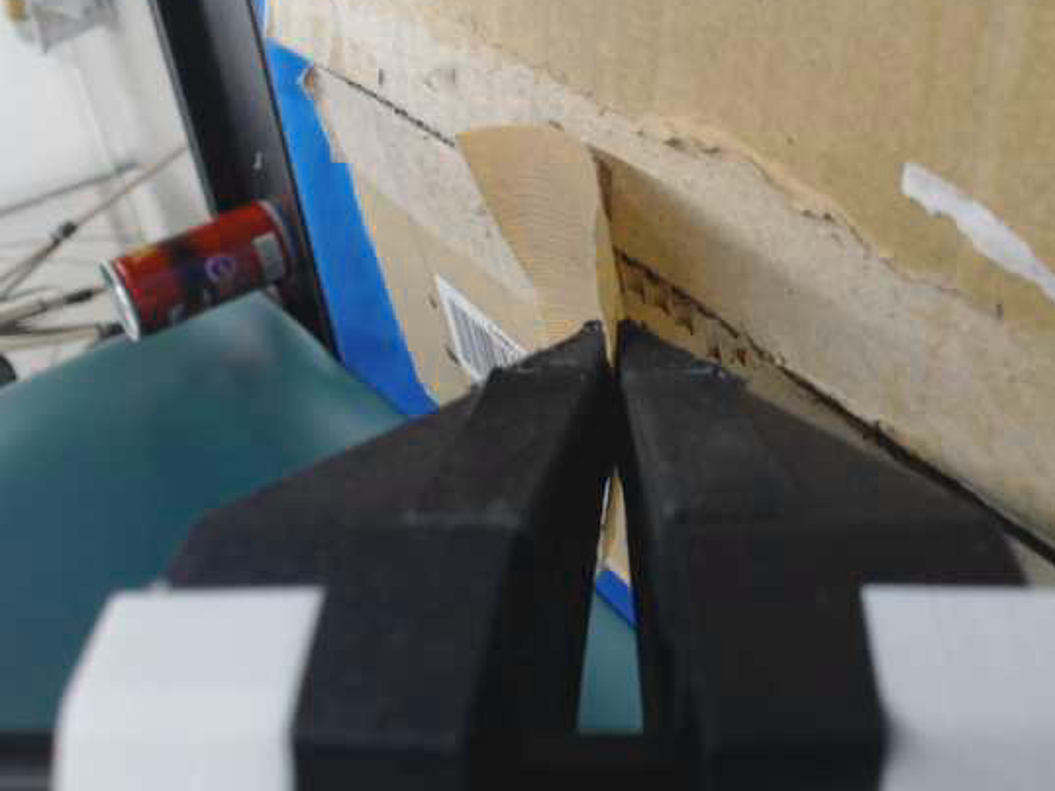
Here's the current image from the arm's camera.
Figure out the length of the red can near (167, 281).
11.1 cm
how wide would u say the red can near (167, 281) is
5.0 cm
